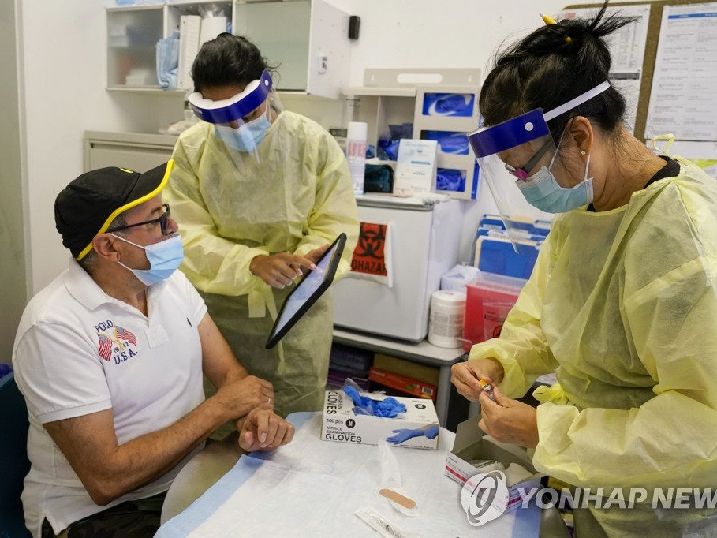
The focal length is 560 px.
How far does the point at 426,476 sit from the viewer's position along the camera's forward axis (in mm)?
1193

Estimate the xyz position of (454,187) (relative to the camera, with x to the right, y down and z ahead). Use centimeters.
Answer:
(44, -37, 257)

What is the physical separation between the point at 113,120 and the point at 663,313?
10.4 ft

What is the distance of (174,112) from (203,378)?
2.15m

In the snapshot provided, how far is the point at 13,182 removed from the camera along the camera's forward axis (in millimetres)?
2681

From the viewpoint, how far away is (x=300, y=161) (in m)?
1.73

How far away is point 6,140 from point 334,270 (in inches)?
80.9

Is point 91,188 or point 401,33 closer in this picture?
point 91,188

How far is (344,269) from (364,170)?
81cm

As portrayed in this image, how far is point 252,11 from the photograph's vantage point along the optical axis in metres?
2.70

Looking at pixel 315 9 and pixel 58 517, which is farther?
pixel 315 9

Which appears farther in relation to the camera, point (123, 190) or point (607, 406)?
point (123, 190)

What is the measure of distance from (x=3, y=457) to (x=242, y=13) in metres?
2.23

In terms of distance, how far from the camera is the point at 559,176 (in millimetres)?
1017

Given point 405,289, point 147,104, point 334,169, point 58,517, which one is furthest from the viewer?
point 147,104

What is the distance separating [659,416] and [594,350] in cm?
17

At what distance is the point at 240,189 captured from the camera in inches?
66.8

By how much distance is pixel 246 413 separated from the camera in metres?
1.36

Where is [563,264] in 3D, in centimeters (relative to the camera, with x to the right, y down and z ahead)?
(41, -1, 114)

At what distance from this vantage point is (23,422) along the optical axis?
1322mm

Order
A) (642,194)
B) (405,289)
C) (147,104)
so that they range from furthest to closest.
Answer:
(147,104)
(405,289)
(642,194)

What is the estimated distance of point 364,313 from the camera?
2.45m

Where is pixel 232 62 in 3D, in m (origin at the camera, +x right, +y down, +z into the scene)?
(-0.33, -0.54, 1.46)
